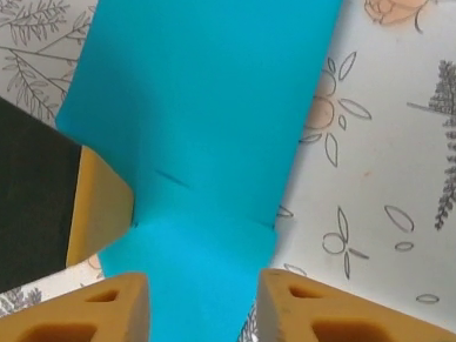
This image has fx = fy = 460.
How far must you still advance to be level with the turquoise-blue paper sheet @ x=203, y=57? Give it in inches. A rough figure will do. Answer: 4
